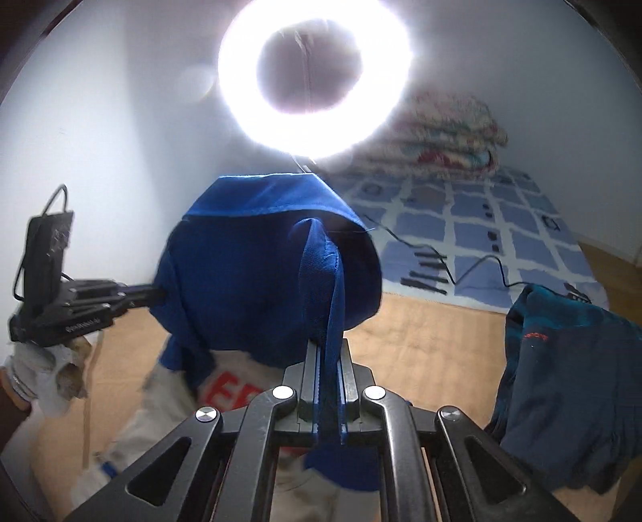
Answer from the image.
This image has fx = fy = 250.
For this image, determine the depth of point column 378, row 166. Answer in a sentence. I'd say 0.816 m.
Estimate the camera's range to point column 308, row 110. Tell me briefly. Approximately 0.281 m.
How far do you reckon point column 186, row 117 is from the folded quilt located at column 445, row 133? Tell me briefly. Estimated: 0.754 m.
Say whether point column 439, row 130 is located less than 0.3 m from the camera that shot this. No.
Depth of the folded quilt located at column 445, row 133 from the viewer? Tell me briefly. Close to 0.619 m.
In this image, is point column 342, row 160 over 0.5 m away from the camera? Yes.
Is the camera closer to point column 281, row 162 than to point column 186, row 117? No.
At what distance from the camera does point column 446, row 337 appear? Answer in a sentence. It's about 0.280 m away.
